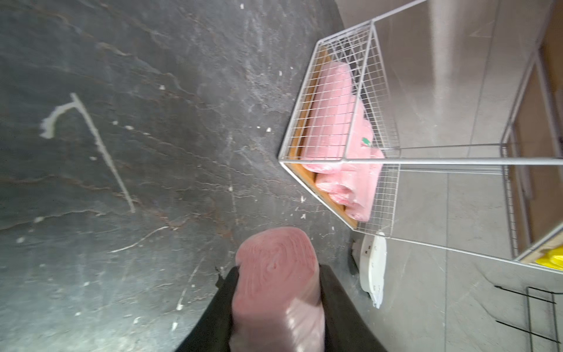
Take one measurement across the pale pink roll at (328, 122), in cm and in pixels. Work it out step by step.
Actual size ≈ 12.7 cm
Edges: (320, 159), (343, 62)
Size in the image = √((343 − 320)² + (159 − 62)²) = 100 px
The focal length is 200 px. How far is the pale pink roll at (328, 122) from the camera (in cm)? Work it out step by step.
Depth = focal length × actual size ÷ size in the image = 200 × 12.7 ÷ 100 = 25.4 cm
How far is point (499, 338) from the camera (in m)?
0.482
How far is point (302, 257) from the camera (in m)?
0.090
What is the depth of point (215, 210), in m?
0.175
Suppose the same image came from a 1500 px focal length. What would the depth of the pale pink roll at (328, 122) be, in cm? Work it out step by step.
Depth = focal length × actual size ÷ size in the image = 1500 × 12.7 ÷ 100 = 190.5 cm
